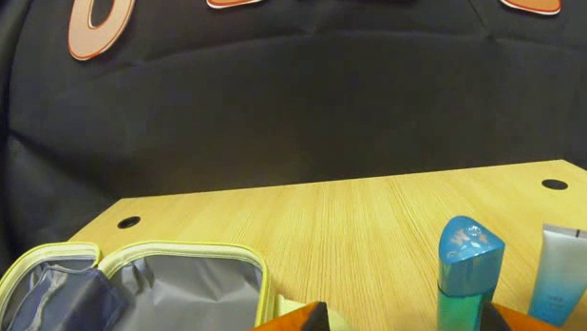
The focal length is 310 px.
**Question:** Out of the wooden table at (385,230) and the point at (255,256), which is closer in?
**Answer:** The point at (255,256)

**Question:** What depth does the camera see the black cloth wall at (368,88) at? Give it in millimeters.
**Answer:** 545 mm

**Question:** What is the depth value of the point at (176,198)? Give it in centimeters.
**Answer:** 72.4 cm

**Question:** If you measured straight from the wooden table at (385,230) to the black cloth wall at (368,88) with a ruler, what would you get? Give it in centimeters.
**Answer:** 29.8 cm

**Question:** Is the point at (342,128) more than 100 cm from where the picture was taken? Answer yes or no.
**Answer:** No

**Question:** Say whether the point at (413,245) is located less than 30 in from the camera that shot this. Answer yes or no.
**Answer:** Yes

